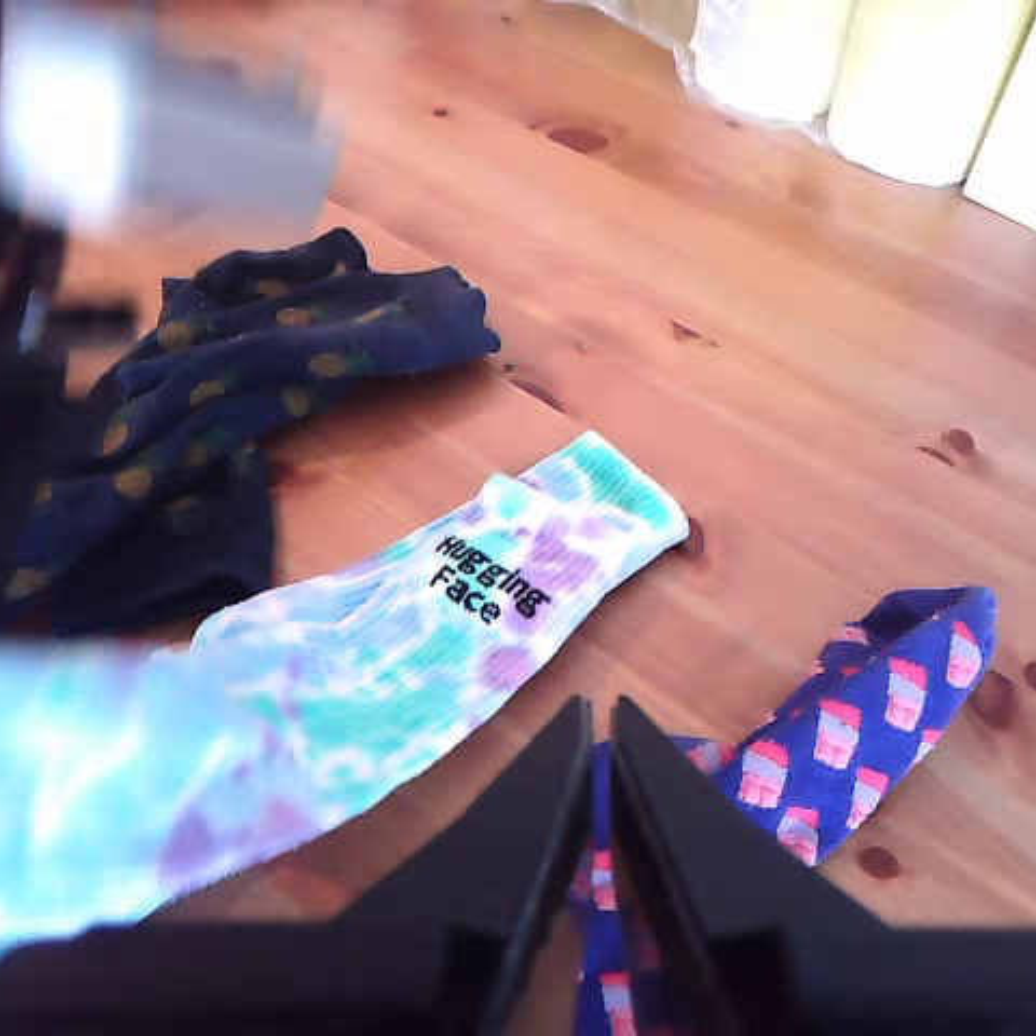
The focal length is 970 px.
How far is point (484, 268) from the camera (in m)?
0.531
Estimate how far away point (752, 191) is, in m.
0.595
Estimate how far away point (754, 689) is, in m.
0.376
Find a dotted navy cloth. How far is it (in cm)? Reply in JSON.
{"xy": [150, 529], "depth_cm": 38.8}
